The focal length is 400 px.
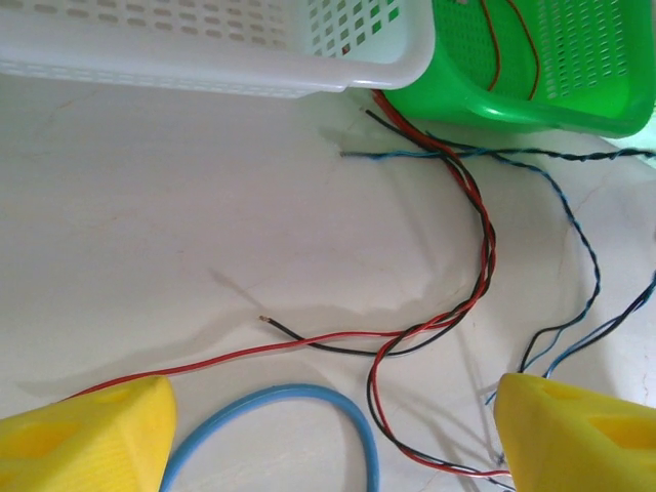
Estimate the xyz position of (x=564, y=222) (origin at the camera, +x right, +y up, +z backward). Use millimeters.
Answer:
(251, 24, -426)

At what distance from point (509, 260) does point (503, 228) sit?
32 millimetres

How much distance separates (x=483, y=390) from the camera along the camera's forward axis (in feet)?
1.15

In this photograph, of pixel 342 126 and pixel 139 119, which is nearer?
pixel 139 119

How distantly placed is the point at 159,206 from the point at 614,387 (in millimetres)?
488

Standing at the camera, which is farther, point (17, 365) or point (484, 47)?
point (484, 47)

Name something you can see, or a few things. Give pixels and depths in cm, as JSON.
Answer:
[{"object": "white basket", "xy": [205, 51], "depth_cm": 16.7}]

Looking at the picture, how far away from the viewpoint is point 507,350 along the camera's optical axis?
369 mm

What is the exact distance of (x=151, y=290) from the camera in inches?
9.59

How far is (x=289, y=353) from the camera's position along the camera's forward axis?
27.8cm

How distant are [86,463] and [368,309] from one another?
0.26m

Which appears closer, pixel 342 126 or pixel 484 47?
pixel 342 126

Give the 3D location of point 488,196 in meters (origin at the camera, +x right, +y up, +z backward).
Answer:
(0.151, 0.046, -0.380)

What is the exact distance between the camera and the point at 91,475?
2.52 inches

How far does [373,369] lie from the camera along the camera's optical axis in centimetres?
29.6

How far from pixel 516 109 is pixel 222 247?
213mm

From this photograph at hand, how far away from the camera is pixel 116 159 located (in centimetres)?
24.3

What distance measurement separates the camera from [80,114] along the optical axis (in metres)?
0.24
